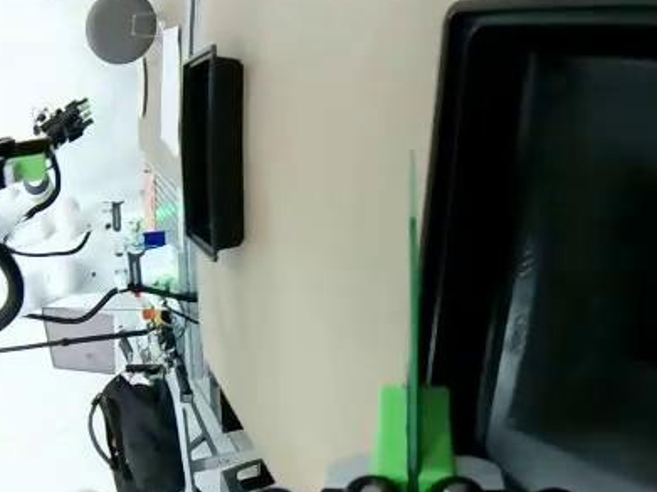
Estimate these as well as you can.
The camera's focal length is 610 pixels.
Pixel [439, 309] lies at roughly 20.5 centimetres from the camera.
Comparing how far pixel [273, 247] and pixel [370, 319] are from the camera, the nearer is pixel [370, 319].
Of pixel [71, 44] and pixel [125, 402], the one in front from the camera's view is pixel [125, 402].
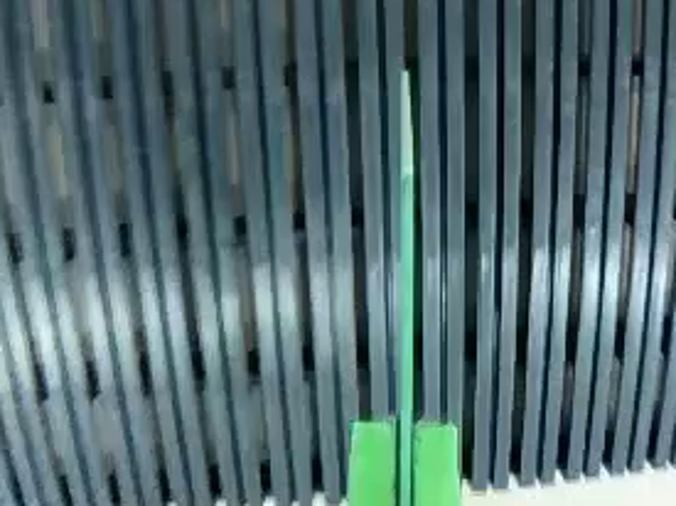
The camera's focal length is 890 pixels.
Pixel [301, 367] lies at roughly 25.3 centimetres from the camera.
